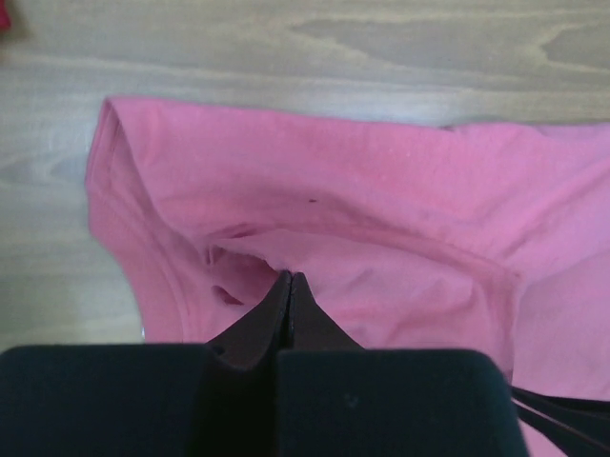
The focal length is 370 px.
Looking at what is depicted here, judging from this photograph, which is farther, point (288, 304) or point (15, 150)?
point (15, 150)

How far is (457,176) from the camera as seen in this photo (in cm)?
26.4

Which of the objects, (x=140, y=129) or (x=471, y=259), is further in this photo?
(x=471, y=259)

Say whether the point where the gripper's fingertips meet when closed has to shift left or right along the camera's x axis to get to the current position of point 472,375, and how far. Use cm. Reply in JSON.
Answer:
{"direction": "right", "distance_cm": 2.0}

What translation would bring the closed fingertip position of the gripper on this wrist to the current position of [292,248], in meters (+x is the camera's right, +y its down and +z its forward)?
(-0.003, -0.009, 0.083)

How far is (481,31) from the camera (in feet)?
0.840

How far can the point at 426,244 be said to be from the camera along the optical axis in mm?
269

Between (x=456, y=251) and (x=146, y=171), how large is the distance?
8.60 inches

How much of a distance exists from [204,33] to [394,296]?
0.204m

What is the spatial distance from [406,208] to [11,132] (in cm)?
23.5

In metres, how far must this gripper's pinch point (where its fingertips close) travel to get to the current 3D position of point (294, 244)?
0.085

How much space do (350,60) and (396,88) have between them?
0.121 ft

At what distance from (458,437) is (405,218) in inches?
9.40

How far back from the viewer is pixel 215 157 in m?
0.217

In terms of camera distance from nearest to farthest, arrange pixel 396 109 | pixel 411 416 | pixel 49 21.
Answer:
pixel 411 416 < pixel 49 21 < pixel 396 109

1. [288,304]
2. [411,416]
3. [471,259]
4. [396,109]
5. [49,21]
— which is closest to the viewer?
[411,416]

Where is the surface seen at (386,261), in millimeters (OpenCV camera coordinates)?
(54, 19, 253)

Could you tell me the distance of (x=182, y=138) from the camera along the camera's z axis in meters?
0.212

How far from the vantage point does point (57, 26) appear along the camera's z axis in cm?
19.0

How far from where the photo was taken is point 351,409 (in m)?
0.030

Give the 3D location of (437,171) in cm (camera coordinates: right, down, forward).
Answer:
(9.0, -4.3, 25.9)

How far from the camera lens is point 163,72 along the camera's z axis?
208 millimetres

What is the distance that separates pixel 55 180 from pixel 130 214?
0.138 ft

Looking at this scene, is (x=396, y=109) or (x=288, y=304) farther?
(x=396, y=109)

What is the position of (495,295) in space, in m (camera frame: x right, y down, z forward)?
(0.151, 0.050, 0.298)

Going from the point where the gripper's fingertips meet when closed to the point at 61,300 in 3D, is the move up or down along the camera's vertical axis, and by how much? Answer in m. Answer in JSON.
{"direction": "down", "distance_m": 0.021}

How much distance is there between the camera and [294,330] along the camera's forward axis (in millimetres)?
86
